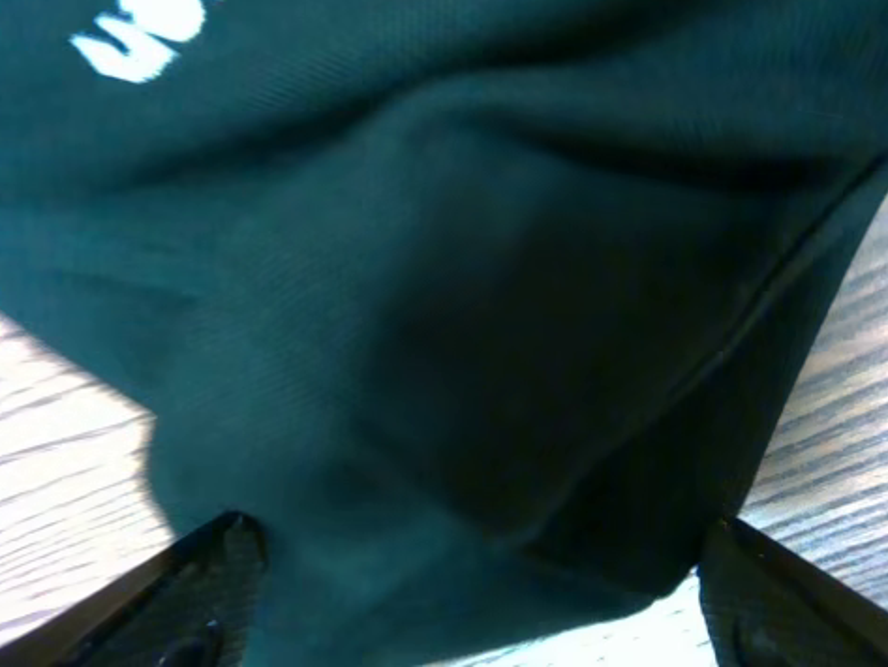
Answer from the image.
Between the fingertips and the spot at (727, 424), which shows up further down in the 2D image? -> the fingertips
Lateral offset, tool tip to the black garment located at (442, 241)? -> 0.5 cm left
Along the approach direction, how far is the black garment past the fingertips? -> 1.6 cm
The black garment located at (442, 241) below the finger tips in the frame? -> no
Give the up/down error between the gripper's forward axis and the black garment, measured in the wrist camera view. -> 4.5 cm up
